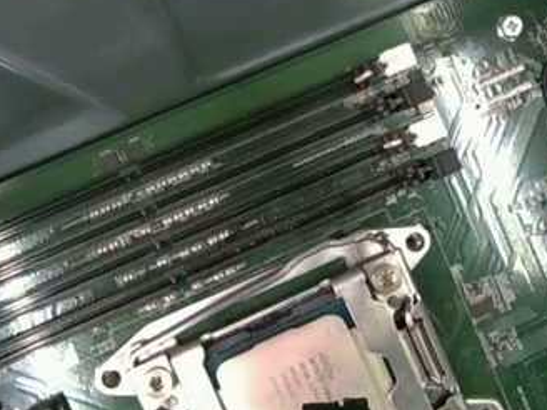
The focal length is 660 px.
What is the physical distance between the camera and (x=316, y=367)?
0.184 metres

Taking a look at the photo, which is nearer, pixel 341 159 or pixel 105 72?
pixel 105 72

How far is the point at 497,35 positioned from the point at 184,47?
10.6cm

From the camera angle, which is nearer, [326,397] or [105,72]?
[105,72]

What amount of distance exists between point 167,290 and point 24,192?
0.048m

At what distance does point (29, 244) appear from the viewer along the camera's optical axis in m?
0.186

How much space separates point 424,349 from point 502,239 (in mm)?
40

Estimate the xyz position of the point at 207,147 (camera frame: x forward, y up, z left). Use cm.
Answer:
(18.7, 1.6, 1.8)

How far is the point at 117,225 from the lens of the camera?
18.7 cm

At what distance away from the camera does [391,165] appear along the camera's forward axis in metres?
0.188

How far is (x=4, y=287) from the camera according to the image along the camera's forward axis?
0.186 meters

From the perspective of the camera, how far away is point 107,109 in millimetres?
160

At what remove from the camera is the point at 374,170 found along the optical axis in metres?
0.189

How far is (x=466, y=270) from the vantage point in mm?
194

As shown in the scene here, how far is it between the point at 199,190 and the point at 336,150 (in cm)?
4.0

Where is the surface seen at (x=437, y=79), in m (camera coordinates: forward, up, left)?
(0.191, 0.037, -0.048)

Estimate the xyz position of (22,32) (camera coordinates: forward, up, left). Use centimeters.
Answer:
(8.8, 2.3, 3.3)

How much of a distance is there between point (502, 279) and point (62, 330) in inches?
5.01

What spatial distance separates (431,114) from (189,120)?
6.7 cm

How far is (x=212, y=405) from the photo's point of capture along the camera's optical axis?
0.185m
